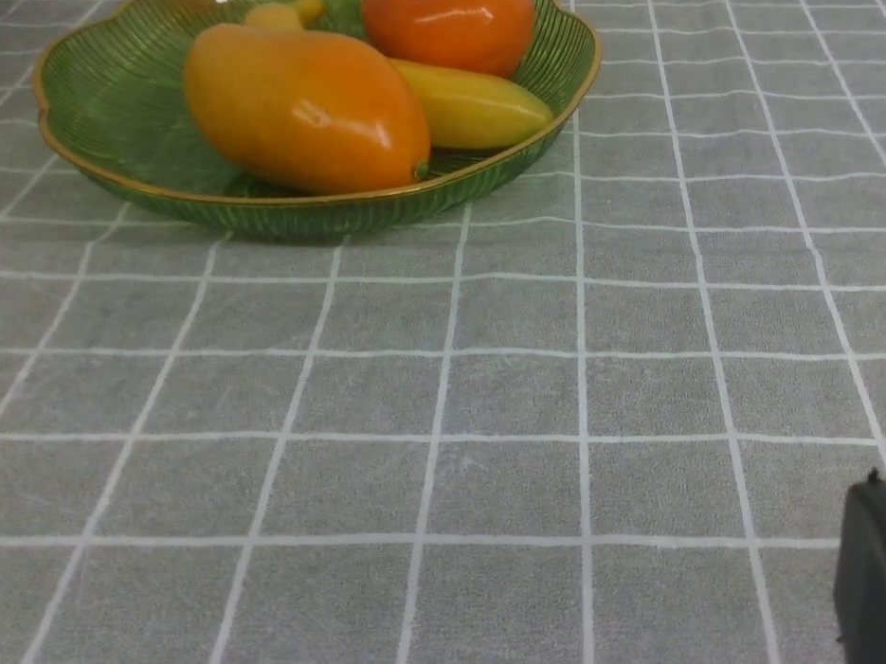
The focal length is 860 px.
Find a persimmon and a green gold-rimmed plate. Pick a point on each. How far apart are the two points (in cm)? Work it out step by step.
Persimmon: at (448, 24), depth ≈ 39.8 cm
Green gold-rimmed plate: at (117, 97), depth ≈ 40.6 cm
Difference in the image plane ≈ 16.0 cm
Depth difference = 40.6 - 39.8 = 0.8 cm
Distance = √(difference in the image plane² + depth difference²) = √(16.0² + 0.8²) = 16.0 cm
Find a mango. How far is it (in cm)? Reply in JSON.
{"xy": [306, 111], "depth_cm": 33.0}
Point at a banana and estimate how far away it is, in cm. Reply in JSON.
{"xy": [473, 106], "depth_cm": 37.9}
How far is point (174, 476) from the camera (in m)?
0.265
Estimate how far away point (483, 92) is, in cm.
38.2
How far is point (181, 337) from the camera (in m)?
0.310
